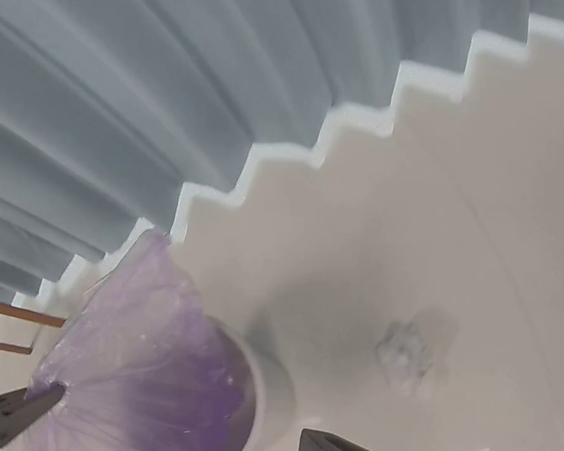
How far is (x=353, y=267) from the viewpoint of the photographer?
2.016 feet

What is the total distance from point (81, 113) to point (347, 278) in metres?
0.572

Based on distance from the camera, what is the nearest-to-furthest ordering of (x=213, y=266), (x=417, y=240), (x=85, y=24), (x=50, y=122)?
(x=85, y=24) < (x=50, y=122) < (x=417, y=240) < (x=213, y=266)

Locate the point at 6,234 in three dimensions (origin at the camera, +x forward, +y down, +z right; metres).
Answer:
(0.653, -0.001, -0.712)

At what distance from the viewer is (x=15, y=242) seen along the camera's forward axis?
2.243ft

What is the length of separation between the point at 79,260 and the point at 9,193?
40.2 cm

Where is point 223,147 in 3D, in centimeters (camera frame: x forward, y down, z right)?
(68.9, -16.5, -11.6)

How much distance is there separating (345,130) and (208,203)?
0.359m

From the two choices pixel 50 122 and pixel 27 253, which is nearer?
pixel 50 122

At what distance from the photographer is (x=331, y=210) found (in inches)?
26.80

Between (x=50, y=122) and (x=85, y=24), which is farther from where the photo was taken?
(x=50, y=122)

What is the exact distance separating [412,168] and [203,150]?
1.335ft

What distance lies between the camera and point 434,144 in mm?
660

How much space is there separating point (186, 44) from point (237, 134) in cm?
22.5

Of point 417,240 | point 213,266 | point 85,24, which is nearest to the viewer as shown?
point 85,24

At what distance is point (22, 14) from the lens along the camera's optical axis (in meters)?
0.350

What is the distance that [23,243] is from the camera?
0.704m

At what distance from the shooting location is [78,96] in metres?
0.506

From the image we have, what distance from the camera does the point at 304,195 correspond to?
71.6cm

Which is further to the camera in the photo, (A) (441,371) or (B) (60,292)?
(B) (60,292)

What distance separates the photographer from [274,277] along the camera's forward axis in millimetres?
657

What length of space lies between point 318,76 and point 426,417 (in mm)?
602

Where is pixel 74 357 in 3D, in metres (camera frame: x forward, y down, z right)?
(0.210, 0.106, -0.161)
